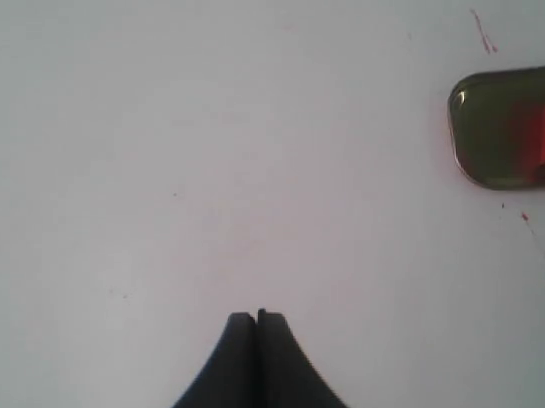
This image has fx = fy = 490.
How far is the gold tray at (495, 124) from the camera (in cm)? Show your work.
Actual size: about 8.5 cm
Opposite edges: (506, 70), (516, 189)
Size in pixels = sqrt((516 - 506)^2 + (189 - 70)^2) = 119 px
Distance from the camera = focal length * actual size / size in pixels = 490 * 8.5 / 119 = 35.0 cm
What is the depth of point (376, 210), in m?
0.33
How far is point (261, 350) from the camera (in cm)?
9.5
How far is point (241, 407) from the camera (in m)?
0.08
